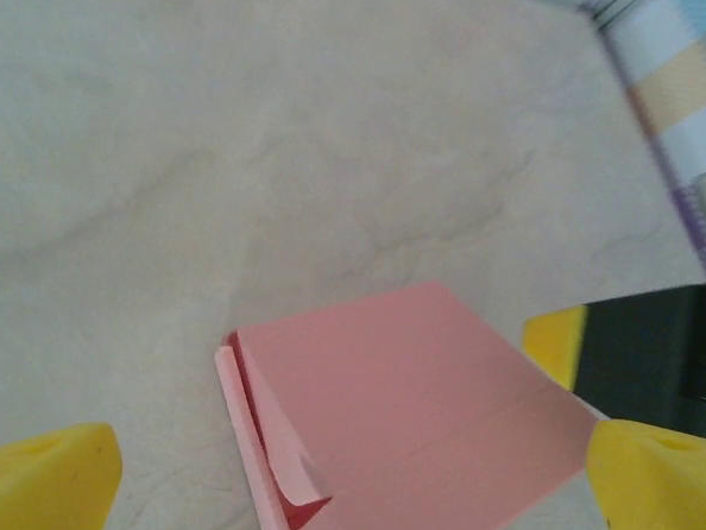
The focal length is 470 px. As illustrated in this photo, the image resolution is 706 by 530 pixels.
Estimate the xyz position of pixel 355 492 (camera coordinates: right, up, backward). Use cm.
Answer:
(0.1, -8.7, -17.7)

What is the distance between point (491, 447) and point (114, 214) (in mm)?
241

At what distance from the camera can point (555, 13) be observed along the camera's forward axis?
2.095 feet

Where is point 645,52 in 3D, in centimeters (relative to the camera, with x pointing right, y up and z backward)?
(43.2, 31.3, -68.9)

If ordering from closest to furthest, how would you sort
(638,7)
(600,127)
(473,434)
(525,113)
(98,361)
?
(473,434), (98,361), (525,113), (600,127), (638,7)

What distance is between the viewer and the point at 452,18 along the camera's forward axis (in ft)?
1.69

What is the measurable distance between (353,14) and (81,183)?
0.985 ft

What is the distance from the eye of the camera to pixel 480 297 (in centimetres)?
38.2

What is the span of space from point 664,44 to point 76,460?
84.2 centimetres

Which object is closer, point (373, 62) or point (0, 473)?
point (0, 473)

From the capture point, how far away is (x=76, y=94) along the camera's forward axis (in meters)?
0.29

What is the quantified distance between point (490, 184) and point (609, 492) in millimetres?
382

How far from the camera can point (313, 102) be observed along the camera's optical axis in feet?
1.24

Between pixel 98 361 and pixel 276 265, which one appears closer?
pixel 98 361

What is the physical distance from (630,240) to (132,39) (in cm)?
51.7

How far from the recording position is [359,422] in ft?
0.67

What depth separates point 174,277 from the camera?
0.909 ft

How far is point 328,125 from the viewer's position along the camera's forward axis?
14.81 inches

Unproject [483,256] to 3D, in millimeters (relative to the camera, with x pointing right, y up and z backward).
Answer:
(112, 8, -402)

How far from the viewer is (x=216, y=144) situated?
0.32m

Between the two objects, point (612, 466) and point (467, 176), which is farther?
point (467, 176)

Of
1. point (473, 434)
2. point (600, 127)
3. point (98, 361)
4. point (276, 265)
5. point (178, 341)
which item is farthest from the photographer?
point (600, 127)

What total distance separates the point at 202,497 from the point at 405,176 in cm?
27.9
